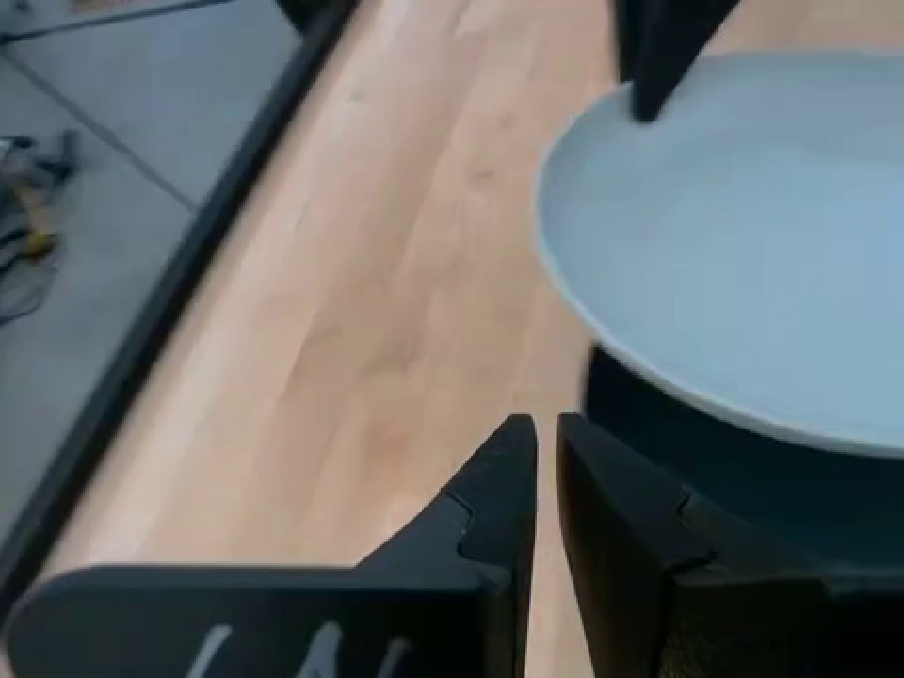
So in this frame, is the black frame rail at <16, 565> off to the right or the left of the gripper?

left

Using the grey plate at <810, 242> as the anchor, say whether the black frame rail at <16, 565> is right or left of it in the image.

left

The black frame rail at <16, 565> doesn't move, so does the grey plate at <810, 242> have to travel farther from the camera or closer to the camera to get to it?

farther

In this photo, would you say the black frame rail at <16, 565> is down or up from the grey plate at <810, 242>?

down

